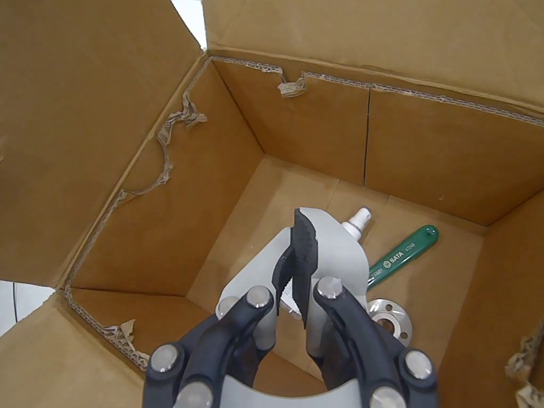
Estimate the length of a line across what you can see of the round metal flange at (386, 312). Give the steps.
Physical span ≈ 5.1 cm
Endpoints: (371, 300), (412, 334)
Span in pixels = √((412 − 371)² + (334 − 300)²) = 53 px
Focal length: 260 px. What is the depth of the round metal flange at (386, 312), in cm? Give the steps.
Depth = focal length × physical span / span in pixels = 260 × 5.1 / 53 = 25.0 cm
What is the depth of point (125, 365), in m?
0.150
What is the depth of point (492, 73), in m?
0.136
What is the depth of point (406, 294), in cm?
27.0
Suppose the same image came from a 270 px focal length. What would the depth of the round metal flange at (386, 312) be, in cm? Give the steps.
Depth = focal length × physical span / span in pixels = 270 × 5.1 / 53 = 26.0 cm
